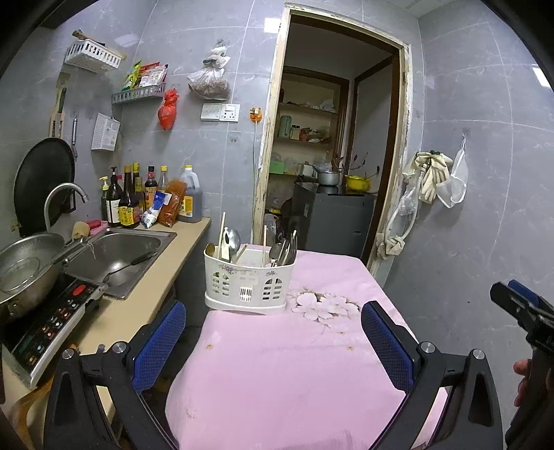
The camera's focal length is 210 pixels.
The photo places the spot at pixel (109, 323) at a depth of 31.3 centimetres.
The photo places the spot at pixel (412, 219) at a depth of 93.3 centimetres.
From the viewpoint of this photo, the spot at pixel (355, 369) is 31.9 centimetres away.
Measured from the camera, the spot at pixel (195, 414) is 21.2 centimetres away.
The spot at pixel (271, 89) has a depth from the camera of 77.8 centimetres.
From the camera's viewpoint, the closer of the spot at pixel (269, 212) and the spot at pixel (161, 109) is the spot at pixel (161, 109).
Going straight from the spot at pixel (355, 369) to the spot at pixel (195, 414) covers 28.2 centimetres.
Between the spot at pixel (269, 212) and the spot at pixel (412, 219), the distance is 147.9 centimetres.
